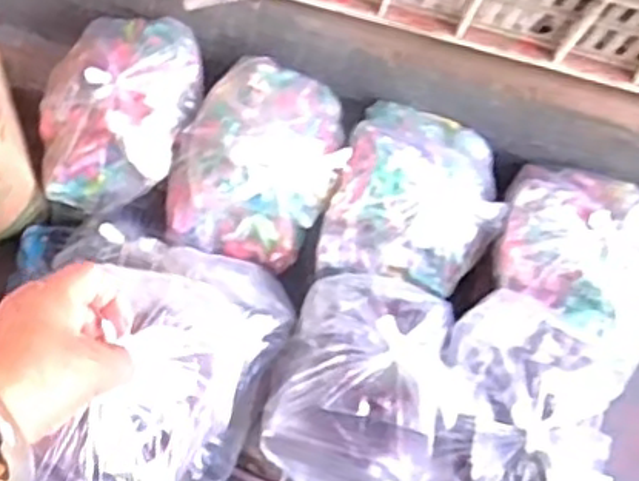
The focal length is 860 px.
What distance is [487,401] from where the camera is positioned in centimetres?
64.3

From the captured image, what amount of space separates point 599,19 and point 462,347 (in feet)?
0.892

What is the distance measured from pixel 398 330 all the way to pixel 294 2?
29.7 cm

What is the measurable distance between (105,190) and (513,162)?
0.376m

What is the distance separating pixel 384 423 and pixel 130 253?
25.1 cm

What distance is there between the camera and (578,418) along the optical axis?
0.653m

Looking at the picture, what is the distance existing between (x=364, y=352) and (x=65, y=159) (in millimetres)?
311

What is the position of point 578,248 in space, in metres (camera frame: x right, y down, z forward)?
(0.197, 0.006, 0.702)

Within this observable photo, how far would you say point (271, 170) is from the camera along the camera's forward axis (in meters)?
0.718

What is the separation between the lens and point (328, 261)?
74.0cm

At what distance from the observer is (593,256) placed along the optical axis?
27.68 inches

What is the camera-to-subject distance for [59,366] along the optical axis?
39.0cm

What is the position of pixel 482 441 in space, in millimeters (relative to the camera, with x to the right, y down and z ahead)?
(114, 143, 642)

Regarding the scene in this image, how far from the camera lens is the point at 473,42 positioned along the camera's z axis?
0.733m

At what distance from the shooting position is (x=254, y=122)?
2.350 feet

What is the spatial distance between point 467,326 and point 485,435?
0.086 metres

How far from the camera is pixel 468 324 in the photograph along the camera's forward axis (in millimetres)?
686

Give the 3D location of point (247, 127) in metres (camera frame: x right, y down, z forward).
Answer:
(-0.061, -0.095, 0.711)
